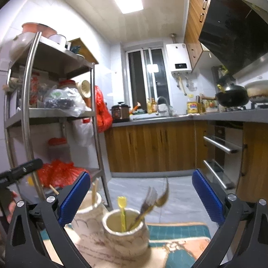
Operator: Depth of the fork jar at pixel (126, 235) from the viewer? A rough figure will do. Reply in plain English.
Robot: Seen from the camera, the fork jar at pixel (126, 235) lies at a depth of 16 cm.
Operator: Give me the range from the camera to the small yellow plastic fork at pixel (121, 210). A rough figure will do. Reply in plain English.
Robot: The estimated depth of the small yellow plastic fork at pixel (121, 210) from the camera is 23 cm.
Operator: Looking at this photo, what's the depth of the steel shelf rack at pixel (57, 115)? A rough figure will do. Reply in plain English.
Robot: The camera is separated from the steel shelf rack at pixel (57, 115) by 53 cm.
Operator: Which one is more in the foreground, the point at (192, 74) or the point at (47, 75)? Reply in plain English.
Robot: Of the two, the point at (192, 74) and the point at (47, 75), the one nearest the camera is the point at (47, 75).
Operator: Which is farther from the spot the photo was taken from, the point at (145, 188) or the point at (214, 174)? Reply in plain English.
Robot: Depth comparison of the point at (145, 188) and the point at (214, 174): the farther is the point at (145, 188).
